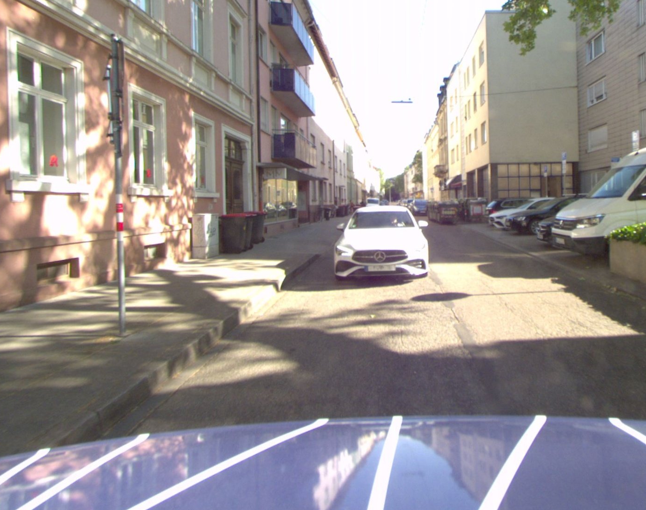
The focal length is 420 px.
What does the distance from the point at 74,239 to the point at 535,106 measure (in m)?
26.7

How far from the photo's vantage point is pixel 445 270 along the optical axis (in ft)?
31.5

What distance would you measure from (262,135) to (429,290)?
36.1 feet

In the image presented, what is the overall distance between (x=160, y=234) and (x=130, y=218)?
35.8 inches

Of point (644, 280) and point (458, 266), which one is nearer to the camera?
point (644, 280)

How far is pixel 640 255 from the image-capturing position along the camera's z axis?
21.0 feet

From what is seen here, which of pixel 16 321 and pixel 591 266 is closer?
pixel 16 321

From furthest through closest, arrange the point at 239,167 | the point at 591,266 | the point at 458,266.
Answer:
the point at 239,167, the point at 458,266, the point at 591,266

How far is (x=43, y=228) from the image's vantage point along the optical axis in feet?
22.4

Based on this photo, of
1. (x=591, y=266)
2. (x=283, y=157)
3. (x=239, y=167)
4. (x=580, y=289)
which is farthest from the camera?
(x=283, y=157)

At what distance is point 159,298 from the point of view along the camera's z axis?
7.37 meters

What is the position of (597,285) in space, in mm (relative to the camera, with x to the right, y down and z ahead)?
(5081, 606, 7157)

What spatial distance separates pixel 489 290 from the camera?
7.44 m

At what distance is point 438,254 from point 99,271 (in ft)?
27.5

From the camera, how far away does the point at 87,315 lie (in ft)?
21.3

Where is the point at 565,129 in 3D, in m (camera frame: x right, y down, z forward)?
(16.05, -8.11, 24.83)

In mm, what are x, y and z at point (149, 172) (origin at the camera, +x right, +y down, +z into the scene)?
(-3682, -1866, 10047)

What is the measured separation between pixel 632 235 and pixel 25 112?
997cm

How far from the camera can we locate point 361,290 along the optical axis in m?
8.11

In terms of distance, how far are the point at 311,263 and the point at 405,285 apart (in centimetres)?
347

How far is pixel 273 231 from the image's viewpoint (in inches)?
711

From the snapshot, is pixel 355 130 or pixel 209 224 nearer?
pixel 209 224

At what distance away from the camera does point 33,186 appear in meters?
6.84
